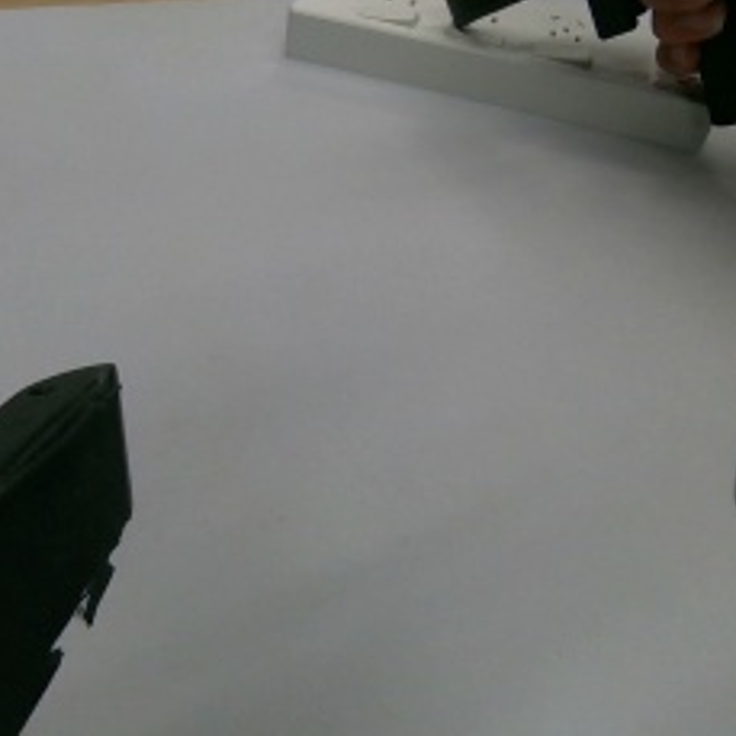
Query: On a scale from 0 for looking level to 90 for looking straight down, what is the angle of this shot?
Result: around 47 degrees
